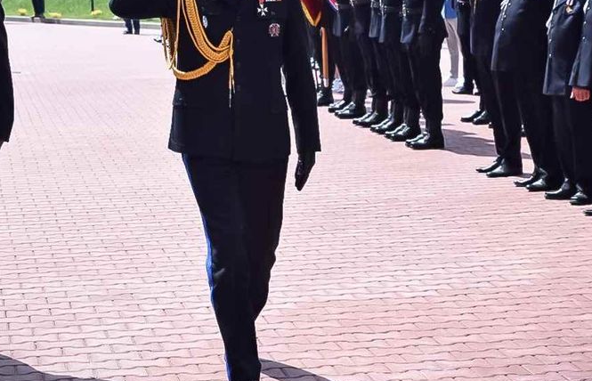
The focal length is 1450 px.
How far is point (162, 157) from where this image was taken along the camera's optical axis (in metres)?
13.9

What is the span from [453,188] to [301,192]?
1.23m

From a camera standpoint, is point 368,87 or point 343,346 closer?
point 343,346

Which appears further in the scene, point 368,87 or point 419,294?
point 368,87

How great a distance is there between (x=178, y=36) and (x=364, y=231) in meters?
4.04

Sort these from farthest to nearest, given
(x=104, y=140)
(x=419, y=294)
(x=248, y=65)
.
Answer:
(x=104, y=140), (x=419, y=294), (x=248, y=65)

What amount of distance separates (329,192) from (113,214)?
182 cm

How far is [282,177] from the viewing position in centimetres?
631

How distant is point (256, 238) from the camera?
6.29 meters

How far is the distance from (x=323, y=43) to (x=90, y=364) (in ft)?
36.0

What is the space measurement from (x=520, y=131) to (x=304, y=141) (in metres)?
5.73

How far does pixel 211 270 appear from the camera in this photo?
6109 millimetres

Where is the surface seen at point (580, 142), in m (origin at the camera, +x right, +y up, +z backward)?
(2.10, 0.35, -10.69)

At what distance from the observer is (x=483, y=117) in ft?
51.6

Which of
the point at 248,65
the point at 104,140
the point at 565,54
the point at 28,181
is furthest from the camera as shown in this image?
the point at 104,140

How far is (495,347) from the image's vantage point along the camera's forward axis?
7.01 meters

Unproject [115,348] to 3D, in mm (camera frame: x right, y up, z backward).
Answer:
(-883, -771, -7113)

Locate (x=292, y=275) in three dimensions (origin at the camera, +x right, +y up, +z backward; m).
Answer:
(-0.02, -0.51, -8.70)

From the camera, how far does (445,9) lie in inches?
762

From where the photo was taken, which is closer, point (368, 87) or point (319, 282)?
point (319, 282)

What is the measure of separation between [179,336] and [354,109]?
959cm

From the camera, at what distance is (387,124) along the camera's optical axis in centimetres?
1523

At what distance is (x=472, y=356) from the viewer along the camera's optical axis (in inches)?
270
